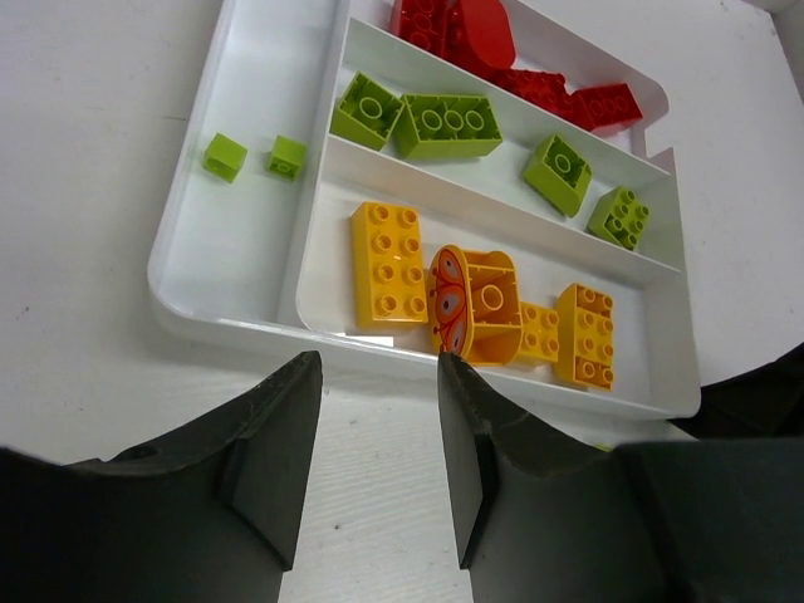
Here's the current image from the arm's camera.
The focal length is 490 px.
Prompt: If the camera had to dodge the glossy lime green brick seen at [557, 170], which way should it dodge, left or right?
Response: Left

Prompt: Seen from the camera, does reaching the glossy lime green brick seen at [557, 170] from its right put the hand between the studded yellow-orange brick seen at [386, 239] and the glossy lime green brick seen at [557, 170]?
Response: No

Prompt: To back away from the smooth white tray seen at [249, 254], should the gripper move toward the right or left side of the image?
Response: Right

